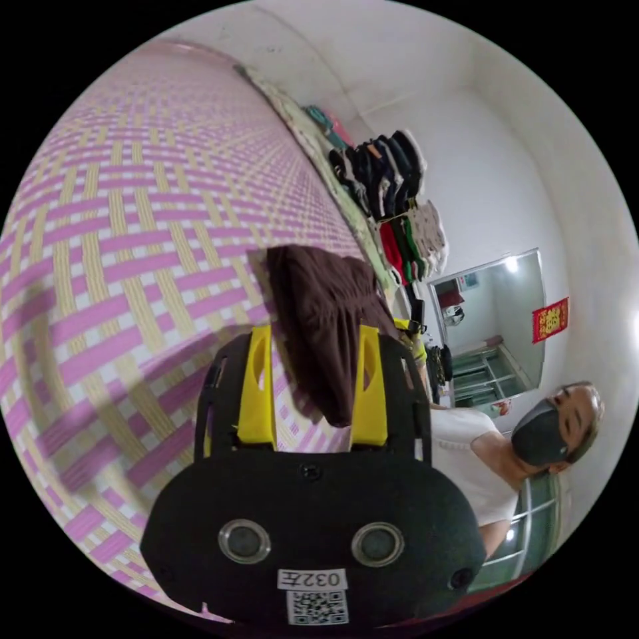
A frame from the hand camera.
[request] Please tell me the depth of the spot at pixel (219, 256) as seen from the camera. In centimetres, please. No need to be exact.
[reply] About 18 centimetres
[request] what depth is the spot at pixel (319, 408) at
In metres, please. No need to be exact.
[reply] About 0.25 metres
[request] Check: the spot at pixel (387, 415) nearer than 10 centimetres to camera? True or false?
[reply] True
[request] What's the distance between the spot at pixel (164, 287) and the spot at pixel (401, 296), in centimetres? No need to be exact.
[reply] About 186 centimetres
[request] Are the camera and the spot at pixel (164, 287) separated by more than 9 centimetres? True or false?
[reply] True
